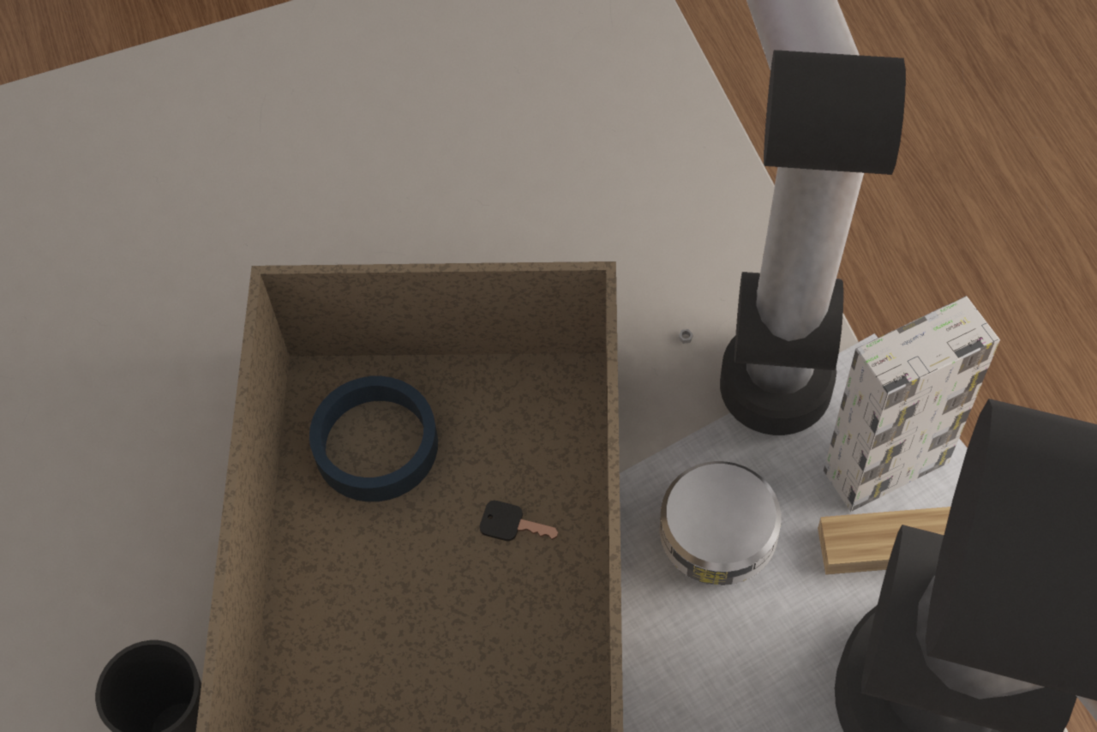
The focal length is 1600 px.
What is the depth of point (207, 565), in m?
1.158
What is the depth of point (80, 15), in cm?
252.5
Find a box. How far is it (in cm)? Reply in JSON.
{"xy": [908, 402], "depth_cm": 103.3}
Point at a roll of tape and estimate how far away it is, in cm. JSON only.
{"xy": [360, 396], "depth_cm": 120.5}
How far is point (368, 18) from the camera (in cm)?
141.1
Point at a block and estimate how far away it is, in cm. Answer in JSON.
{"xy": [871, 537], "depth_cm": 112.9}
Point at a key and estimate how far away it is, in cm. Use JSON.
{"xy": [510, 522], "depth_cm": 115.9}
